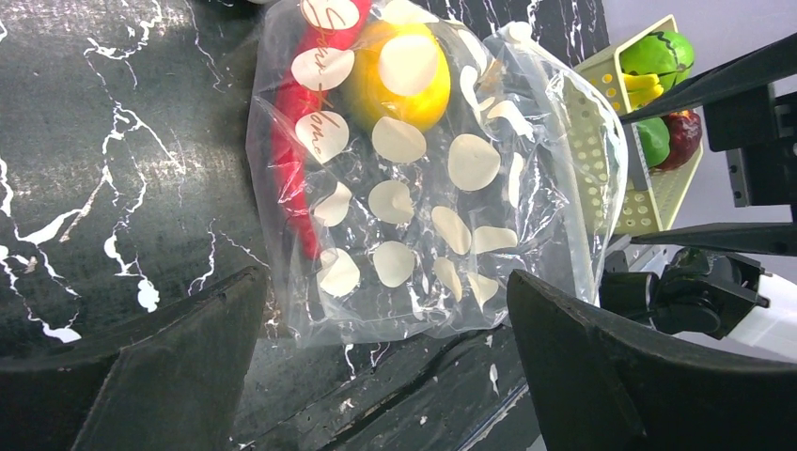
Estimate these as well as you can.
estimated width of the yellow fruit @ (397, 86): 4.9 cm
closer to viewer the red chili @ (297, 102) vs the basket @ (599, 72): the red chili
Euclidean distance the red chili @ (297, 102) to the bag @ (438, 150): 7.5 cm
